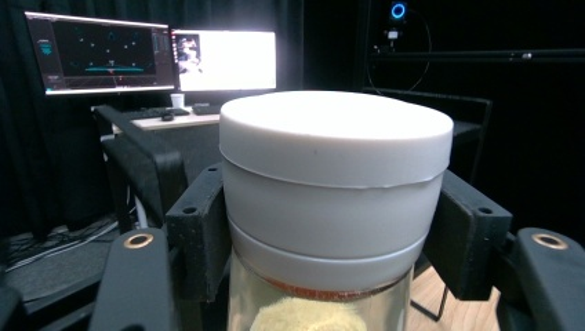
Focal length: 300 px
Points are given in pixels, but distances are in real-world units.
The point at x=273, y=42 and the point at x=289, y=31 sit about 0.17 metres from each other.
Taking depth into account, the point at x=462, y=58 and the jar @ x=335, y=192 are 1.27 metres apart.
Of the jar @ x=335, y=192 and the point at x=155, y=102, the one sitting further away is the point at x=155, y=102.
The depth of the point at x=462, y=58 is 1.09 metres.
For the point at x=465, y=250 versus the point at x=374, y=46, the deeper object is the point at x=374, y=46.
